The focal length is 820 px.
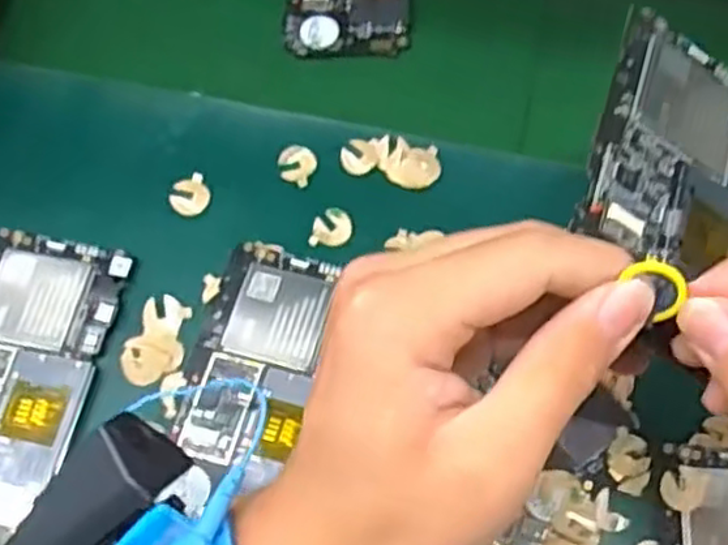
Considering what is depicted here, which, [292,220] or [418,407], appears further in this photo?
[292,220]

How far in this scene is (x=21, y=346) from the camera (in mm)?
371

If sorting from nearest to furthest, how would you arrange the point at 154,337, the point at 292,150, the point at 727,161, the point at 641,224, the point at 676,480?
the point at 641,224 < the point at 727,161 < the point at 676,480 < the point at 154,337 < the point at 292,150

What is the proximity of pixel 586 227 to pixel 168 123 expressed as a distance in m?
0.244

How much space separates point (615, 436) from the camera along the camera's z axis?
1.070ft

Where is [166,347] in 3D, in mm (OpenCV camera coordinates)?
(-85, 34, 368)

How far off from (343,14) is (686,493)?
11.95 inches

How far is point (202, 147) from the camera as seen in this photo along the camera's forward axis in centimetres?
41.5

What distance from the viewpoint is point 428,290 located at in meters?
0.210

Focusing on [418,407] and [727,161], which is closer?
[418,407]

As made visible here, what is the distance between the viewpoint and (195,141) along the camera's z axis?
0.416m

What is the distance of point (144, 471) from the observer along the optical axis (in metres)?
0.270

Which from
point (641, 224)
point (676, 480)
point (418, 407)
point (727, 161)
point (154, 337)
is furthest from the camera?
point (154, 337)

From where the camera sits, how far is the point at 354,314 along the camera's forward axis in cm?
21.3

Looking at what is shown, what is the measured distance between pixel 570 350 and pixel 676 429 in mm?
142

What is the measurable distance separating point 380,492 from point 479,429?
0.032 metres

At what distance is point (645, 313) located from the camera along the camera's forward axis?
223 millimetres

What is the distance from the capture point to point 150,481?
272 millimetres

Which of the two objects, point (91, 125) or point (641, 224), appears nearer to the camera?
point (641, 224)

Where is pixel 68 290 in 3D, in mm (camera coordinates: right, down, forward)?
(-129, 9, 379)

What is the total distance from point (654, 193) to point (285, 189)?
0.191 metres

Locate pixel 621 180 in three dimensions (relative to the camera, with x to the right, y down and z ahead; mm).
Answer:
(83, -30, 260)

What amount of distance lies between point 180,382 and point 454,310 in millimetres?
185
